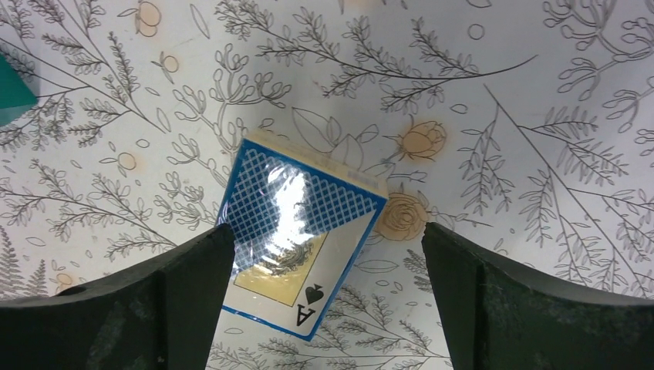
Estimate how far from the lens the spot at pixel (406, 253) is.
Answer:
17.2 cm
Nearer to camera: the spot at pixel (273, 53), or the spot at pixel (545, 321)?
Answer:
the spot at pixel (545, 321)
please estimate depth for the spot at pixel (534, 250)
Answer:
16.6 cm
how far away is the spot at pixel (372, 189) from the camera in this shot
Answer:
13.7 cm
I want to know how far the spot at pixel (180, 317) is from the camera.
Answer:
9.5 cm
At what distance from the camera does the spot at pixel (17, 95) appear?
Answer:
14.8 cm
